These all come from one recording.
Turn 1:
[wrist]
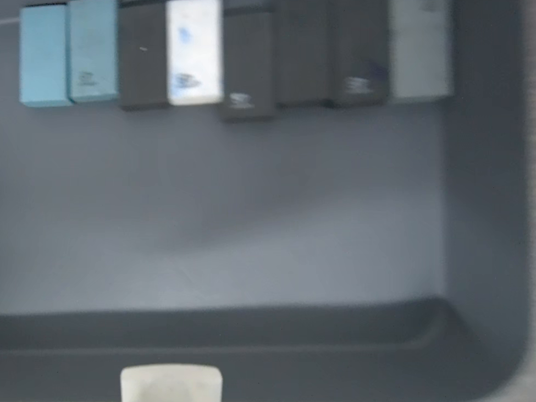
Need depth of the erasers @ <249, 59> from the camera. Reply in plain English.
About 18.0 centimetres.
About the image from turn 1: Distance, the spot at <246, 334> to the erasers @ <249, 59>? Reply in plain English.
About 12.3 centimetres.
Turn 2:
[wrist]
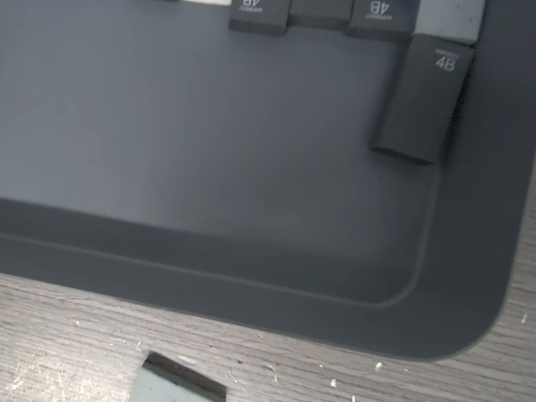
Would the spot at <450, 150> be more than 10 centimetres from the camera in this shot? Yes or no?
yes
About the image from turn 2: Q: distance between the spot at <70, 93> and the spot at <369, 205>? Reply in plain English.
14.9 centimetres or so.
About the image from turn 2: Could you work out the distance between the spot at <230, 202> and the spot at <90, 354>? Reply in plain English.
Around 10.3 centimetres, point to point.
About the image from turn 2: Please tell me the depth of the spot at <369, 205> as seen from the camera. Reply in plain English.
Roughly 18.0 centimetres from the viewpoint.
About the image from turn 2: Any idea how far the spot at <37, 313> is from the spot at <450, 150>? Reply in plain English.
~20.7 centimetres
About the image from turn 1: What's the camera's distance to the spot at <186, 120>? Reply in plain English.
Around 18.4 centimetres.
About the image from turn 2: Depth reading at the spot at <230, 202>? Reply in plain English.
The depth is 17.5 centimetres.
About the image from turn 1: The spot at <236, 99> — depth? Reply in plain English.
Close to 17.7 centimetres.
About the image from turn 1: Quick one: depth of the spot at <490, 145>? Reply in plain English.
Roughly 18.1 centimetres from the viewpoint.
